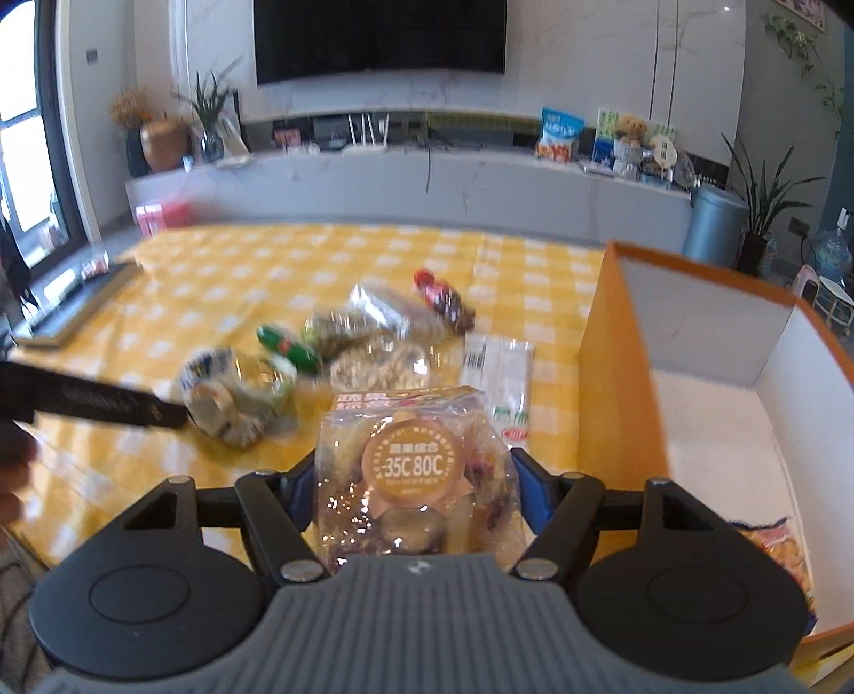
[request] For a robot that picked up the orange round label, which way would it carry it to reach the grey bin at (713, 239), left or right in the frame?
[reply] right
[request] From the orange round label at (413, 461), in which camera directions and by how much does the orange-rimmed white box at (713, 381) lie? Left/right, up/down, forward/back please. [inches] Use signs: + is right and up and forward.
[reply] (11.2, 0.3, 7.9)
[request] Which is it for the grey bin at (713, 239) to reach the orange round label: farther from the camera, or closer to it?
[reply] closer
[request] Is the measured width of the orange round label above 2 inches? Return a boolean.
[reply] False
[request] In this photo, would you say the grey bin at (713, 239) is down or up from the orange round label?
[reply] up
